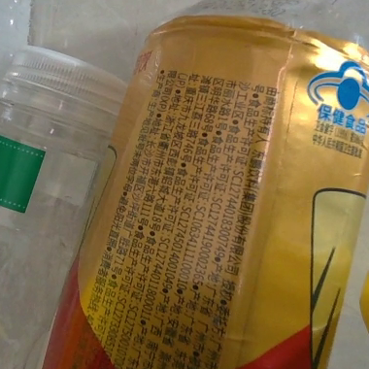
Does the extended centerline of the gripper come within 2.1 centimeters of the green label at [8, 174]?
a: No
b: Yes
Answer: a: No
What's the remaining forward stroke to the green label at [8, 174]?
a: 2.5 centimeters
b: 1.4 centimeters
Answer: a: 2.5 centimeters
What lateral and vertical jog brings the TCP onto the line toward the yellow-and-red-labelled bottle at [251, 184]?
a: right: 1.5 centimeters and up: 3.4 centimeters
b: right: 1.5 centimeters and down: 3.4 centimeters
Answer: a: right: 1.5 centimeters and up: 3.4 centimeters
